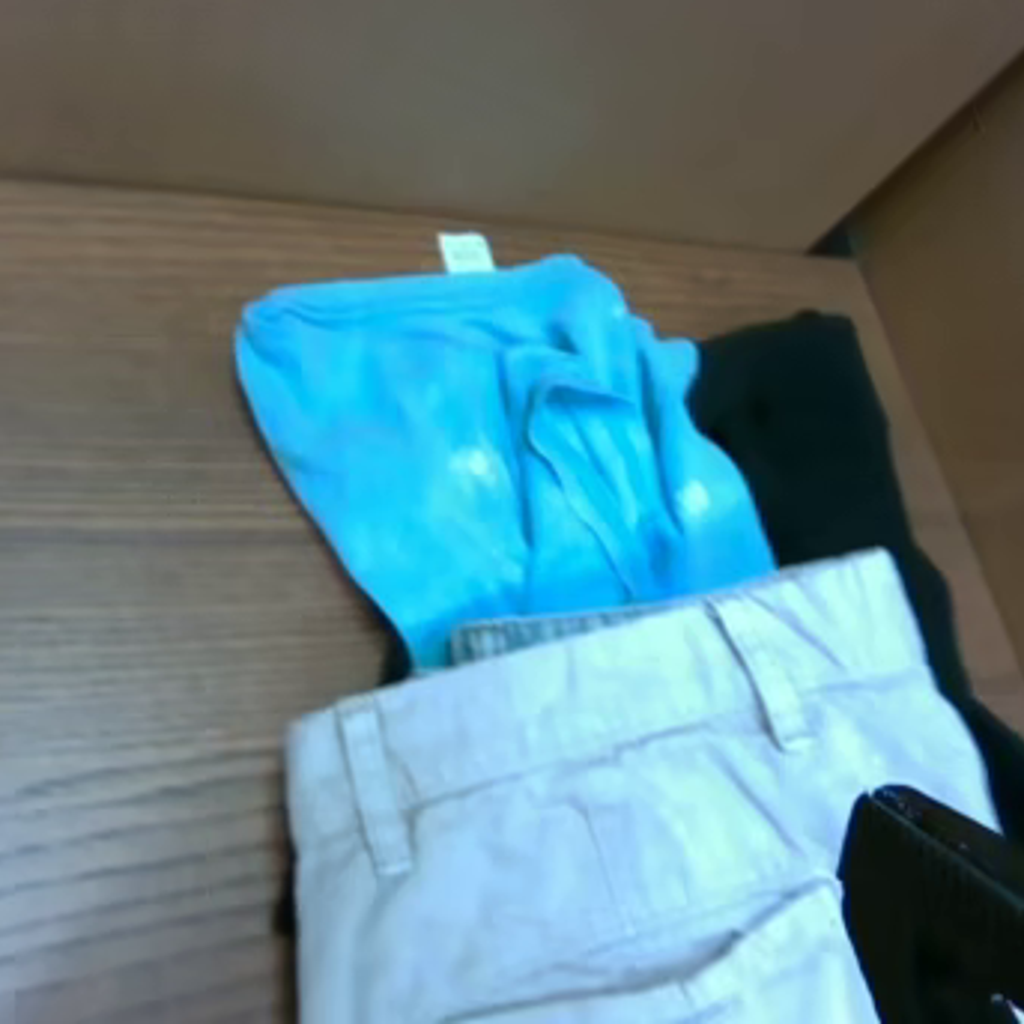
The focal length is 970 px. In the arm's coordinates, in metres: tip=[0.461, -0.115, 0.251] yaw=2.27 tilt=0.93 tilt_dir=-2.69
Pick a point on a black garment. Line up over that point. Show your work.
Black garment: pixel (786, 407)
Going straight down, the gripper lands at: (143, 927)
Error right in the picture ≈ 0.259 m
Error up in the picture ≈ 0.219 m
Picture right, in the arm's axes = (cos(yaw), sin(yaw)) = (cos(2.27), sin(2.27)) = (-0.644, 0.765)
Picture up, in the arm's axes = (-sin(yaw), cos(yaw)) = (-0.765, -0.644)
Move = error right × picture right + error up × picture up = 0.259 × (-0.644, 0.765) + 0.219 × (-0.765, -0.644) = (-0.334, 0.057) m
New position = tip + move = (0.461, -0.115) + (-0.334, 0.057) = (0.127, -0.058) m
Distance to move = √((-0.334)² + 0.057²) = 0.339 m
Lined up to begin with (within 0.02 m)? 0.339 ≥ 0.02, so no
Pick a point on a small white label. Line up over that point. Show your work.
Small white label: pixel (467, 249)
Going straight down, the gripper lands at: (143, 927)
Error right in the picture ≈ 0.122 m
Error up in the picture ≈ 0.309 m
Picture right, in the arm's axes = (cos(yaw), sin(yaw)) = (cos(2.27), sin(2.27)) = (-0.644, 0.765)
Picture up, in the arm's axes = (-sin(yaw), cos(yaw)) = (-0.765, -0.644)
Move = error right × picture right + error up × picture up = 0.122 × (-0.644, 0.765) + 0.309 × (-0.765, -0.644) = (-0.315, -0.106) m
New position = tip + move = (0.461, -0.115) + (-0.315, -0.106) = (0.146, -0.221) m
Distance to move = √((-0.315)² + (-0.106)²) = 0.332 m
Lined up to begin with (within 0.02 m)? 0.332 ≥ 0.02, so no
